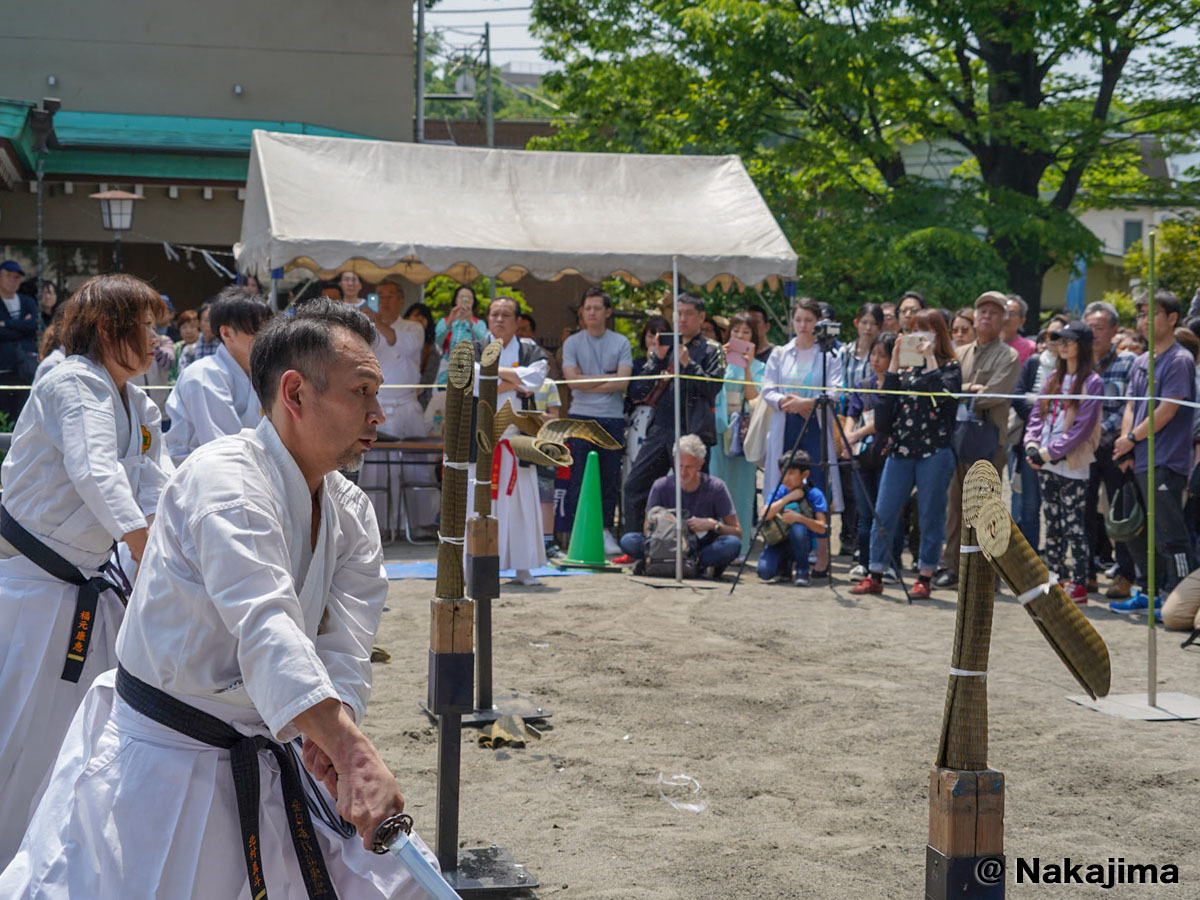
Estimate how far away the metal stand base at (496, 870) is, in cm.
411.7
